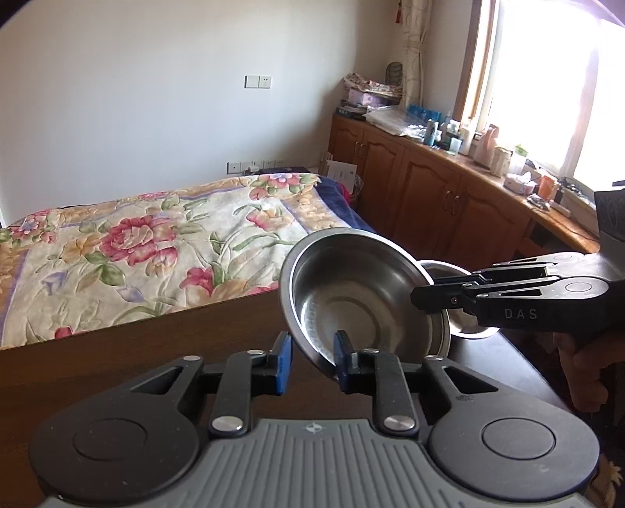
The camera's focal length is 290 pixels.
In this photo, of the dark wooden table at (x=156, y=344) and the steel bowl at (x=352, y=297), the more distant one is the dark wooden table.
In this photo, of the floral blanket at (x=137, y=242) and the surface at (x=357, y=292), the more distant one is the floral blanket at (x=137, y=242).
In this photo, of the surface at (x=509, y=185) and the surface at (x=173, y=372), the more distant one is the surface at (x=509, y=185).
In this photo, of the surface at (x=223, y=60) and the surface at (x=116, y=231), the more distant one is the surface at (x=223, y=60).
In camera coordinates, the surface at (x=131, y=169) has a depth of 145.9 centimetres.
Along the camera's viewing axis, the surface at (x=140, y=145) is 140.5 centimetres out.
